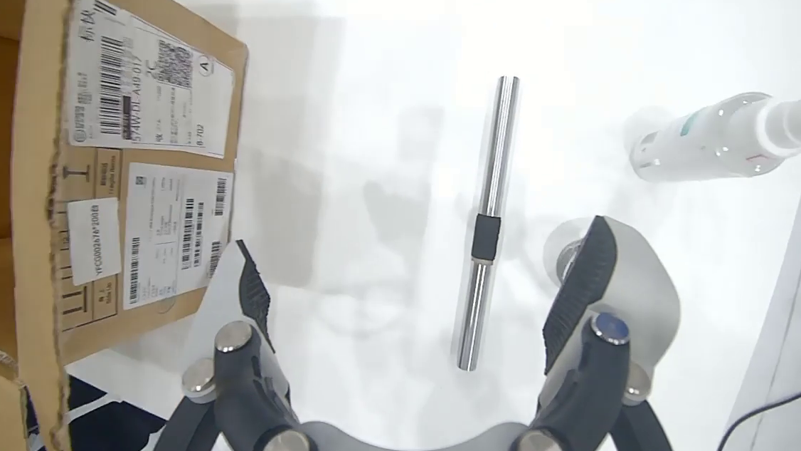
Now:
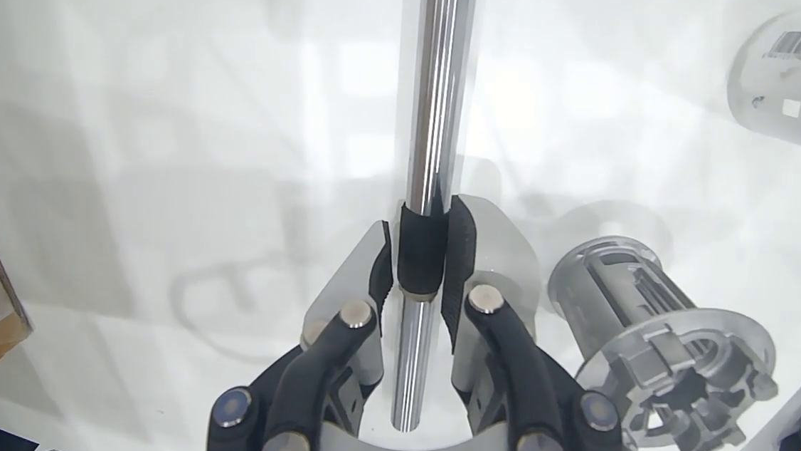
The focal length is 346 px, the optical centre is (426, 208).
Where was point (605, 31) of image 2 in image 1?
[568, 139]
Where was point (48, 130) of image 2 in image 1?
[304, 173]
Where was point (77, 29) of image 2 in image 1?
[338, 129]
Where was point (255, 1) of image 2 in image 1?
[421, 124]
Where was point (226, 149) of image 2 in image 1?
[393, 186]
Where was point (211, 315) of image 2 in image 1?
[355, 287]
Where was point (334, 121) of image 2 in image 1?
[447, 175]
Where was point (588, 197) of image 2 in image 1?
[570, 216]
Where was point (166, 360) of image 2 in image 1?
[314, 323]
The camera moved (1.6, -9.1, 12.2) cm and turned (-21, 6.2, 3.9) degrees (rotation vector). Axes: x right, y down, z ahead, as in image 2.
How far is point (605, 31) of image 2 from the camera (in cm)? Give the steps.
Same point in image 1: (568, 139)
Lens distortion: too large to triangulate
Depth: about 10.5 cm
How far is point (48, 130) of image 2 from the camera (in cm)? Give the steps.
Same point in image 1: (304, 173)
Lens distortion: too large to triangulate
Depth: about 13.5 cm
